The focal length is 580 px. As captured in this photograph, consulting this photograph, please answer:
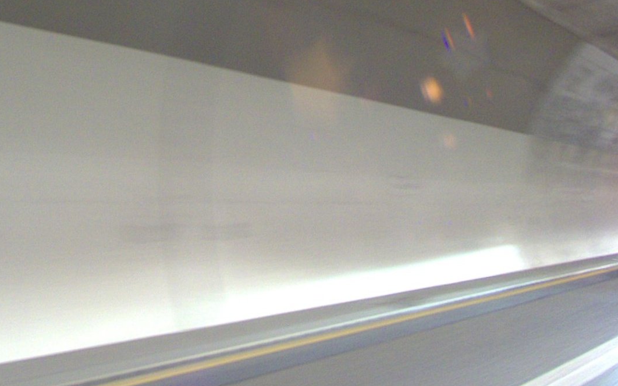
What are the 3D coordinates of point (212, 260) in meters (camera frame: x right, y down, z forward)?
(-1.15, 0.77, 6.76)

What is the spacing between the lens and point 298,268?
7.89m

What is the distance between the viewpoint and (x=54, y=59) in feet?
17.2

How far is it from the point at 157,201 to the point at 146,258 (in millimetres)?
640

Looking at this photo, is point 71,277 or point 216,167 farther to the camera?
point 216,167

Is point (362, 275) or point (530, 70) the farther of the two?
point (530, 70)

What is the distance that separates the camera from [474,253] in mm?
11849

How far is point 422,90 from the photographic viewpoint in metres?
10.2

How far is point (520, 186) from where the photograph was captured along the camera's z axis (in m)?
14.1

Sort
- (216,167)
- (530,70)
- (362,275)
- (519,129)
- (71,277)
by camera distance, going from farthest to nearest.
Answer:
(519,129)
(530,70)
(362,275)
(216,167)
(71,277)

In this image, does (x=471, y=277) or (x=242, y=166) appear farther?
(x=471, y=277)

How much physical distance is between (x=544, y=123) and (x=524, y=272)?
378 centimetres

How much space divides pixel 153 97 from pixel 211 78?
0.85 m

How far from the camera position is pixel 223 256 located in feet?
22.7

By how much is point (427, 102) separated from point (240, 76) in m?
4.44

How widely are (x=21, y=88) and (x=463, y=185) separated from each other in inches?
353

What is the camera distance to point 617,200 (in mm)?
19767

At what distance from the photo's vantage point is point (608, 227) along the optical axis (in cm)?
1878

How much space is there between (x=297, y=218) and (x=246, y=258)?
1171 millimetres

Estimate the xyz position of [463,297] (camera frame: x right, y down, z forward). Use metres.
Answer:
(2.33, 1.56, 9.48)

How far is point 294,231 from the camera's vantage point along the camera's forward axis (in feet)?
26.3

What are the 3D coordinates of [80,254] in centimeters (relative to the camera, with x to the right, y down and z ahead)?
(-227, 59, 546)

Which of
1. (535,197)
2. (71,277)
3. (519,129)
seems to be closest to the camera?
(71,277)
